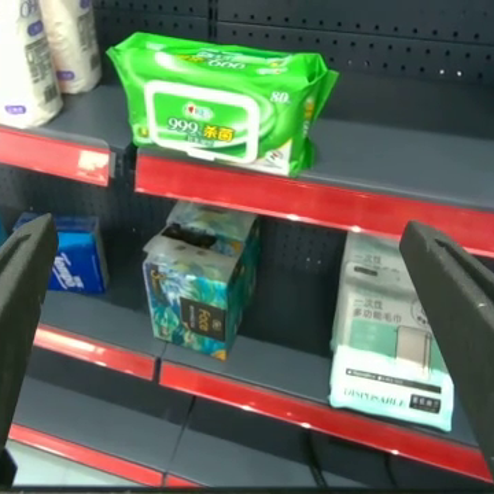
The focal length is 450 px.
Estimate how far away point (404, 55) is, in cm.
62.4
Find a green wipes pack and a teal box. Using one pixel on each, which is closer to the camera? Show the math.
Green wipes pack: at (220, 102), depth ≈ 43.3 cm
Teal box: at (199, 275), depth ≈ 69.9 cm
Compare the depths: 43.3 < 69.9
Answer: green wipes pack
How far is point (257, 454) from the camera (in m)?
1.033
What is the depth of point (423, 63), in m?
0.620
